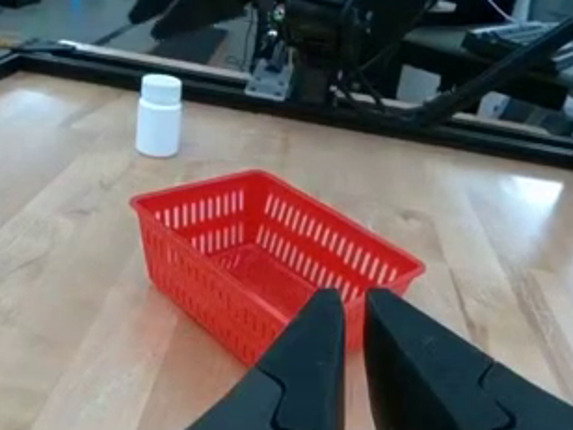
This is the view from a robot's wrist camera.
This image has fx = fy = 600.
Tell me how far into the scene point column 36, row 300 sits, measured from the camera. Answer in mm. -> 359 millimetres.
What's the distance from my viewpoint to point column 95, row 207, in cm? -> 46.7 centimetres.
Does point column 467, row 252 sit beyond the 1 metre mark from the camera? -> No.
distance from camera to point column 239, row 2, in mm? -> 495 millimetres.
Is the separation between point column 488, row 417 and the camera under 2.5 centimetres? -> No.
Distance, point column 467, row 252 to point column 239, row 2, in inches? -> 11.1 inches.
